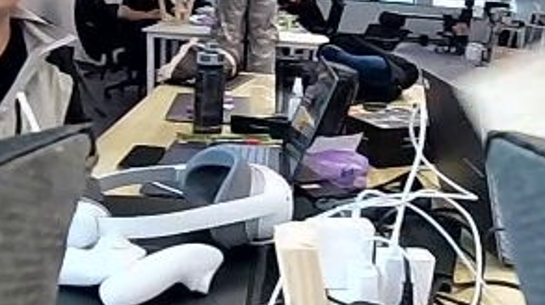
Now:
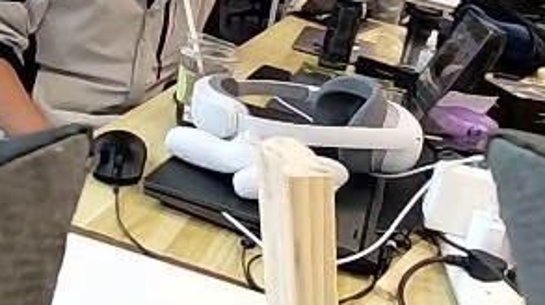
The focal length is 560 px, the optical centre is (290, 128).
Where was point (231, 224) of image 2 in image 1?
out of view
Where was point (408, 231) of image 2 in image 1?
hidden
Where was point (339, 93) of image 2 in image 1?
[205, 167]
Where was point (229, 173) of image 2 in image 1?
[95, 285]
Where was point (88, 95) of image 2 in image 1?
out of view
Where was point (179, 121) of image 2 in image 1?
hidden
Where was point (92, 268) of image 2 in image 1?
out of view
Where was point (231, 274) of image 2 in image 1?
out of view
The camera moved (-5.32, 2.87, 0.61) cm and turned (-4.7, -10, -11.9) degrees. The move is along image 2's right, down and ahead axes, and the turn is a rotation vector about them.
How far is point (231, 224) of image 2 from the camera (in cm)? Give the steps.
In image 1: out of view, so can't triangulate
Depth ≈ 57.3 cm
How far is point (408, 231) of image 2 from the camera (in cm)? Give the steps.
In image 1: hidden, so can't triangulate
Depth ≈ 63.4 cm
